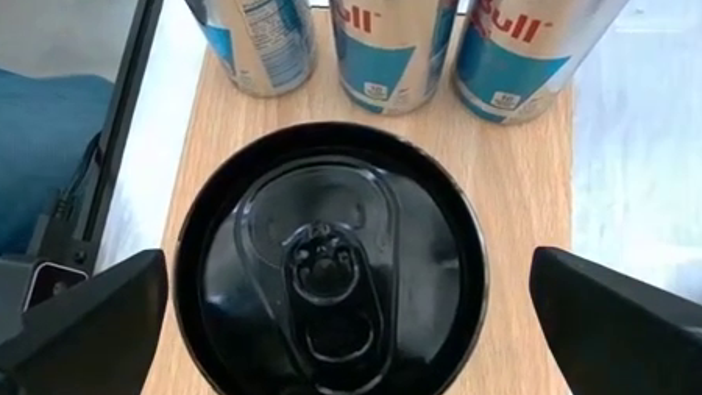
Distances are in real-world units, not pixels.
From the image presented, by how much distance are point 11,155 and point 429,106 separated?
368 mm

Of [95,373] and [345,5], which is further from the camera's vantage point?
[345,5]

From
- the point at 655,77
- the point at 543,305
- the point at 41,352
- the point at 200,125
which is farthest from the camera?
the point at 655,77

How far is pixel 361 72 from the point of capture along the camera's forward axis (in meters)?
0.224

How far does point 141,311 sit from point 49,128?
1.361 feet

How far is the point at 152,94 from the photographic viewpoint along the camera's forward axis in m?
0.323

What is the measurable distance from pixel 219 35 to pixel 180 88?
121 millimetres

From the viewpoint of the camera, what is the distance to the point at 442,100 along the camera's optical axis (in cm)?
26.1

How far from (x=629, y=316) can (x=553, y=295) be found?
2.1 centimetres

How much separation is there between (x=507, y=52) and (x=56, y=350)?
179 mm

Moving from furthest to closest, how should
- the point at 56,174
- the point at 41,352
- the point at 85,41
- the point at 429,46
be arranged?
1. the point at 85,41
2. the point at 56,174
3. the point at 429,46
4. the point at 41,352

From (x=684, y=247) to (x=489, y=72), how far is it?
15.7cm

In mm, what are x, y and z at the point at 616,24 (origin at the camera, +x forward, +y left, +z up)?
(321, -161, 105)

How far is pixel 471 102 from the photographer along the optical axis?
243 mm

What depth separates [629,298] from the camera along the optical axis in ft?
0.279

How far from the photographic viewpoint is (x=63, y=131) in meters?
0.424

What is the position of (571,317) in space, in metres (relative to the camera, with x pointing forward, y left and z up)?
(0.099, -0.041, -0.022)

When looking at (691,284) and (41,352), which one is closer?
(41,352)

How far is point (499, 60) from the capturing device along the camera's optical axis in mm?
202

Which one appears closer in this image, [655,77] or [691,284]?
[691,284]

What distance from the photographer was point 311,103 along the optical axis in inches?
10.45

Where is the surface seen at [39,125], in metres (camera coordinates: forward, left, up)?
(0.425, 0.275, 0.064)

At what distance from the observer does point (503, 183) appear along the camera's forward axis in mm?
247
